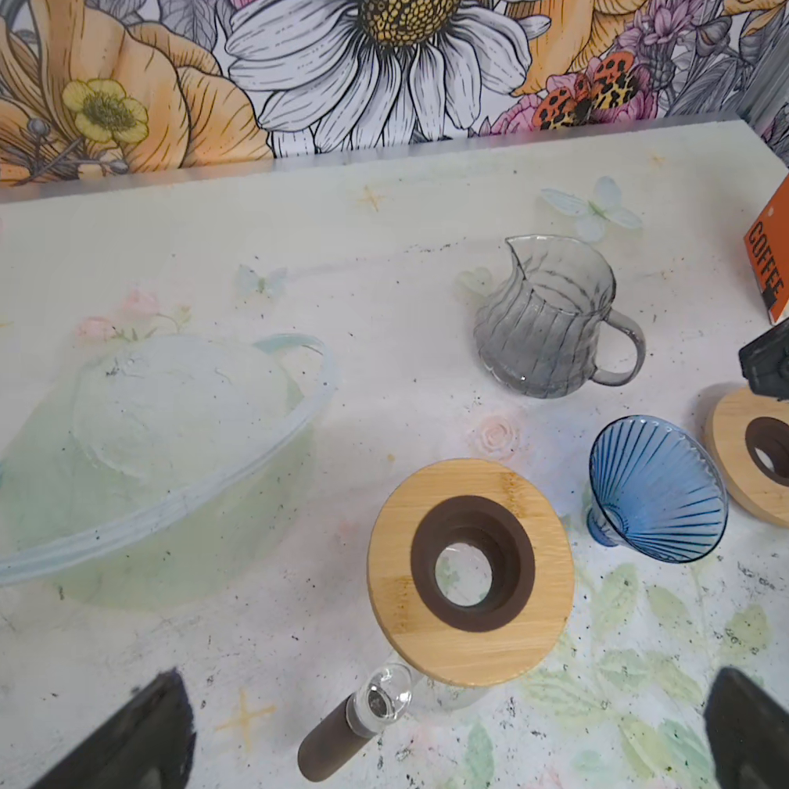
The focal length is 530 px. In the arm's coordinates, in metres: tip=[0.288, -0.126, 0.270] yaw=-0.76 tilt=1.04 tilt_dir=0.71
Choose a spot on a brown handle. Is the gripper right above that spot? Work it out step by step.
Brown handle: at (332, 742)
Spot straight below the gripper: (371, 748)
Error right in the picture ≈ -0.022 m
Error up in the picture ≈ 0.001 m
Picture right, in the arm's axes = (cos(yaw), sin(yaw)) = (cos(-0.76), sin(-0.76)) = (0.725, -0.689)
Picture up, in the arm's axes = (-sin(yaw), cos(yaw)) = (0.689, 0.725)
Move = error right × picture right + error up × picture up = -0.022 × (0.725, -0.689) + 0.001 × (0.689, 0.725) = (-0.015, 0.016) m
New position = tip + move = (0.288, -0.126) + (-0.015, 0.016) = (0.273, -0.110) m
Distance to move = √((-0.015)² + 0.016²) = 0.022 m
Lined up (within 0.02 m)? 0.022 ≥ 0.02, so no
